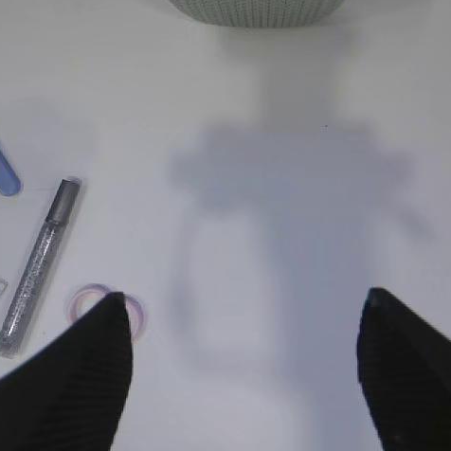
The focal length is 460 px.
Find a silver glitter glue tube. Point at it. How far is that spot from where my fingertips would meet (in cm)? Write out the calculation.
Where the fingertips would meet: at (242, 303), depth ≈ 12.1 cm
Silver glitter glue tube: at (43, 254), depth ≈ 33.0 cm
Forward = object depth − fingertip depth = 33.0 − 12.1 = 20.9 cm
Right of the fingertips ≈ -14.3 cm
Down from the fingertips ≈ 0.9 cm
Distance = √(forward² + right² + down²) = √(20.9² + (-14.3)² + 0.9²) = 25.3 cm
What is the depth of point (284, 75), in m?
0.347
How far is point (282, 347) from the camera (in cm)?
32.7
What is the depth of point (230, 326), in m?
0.330
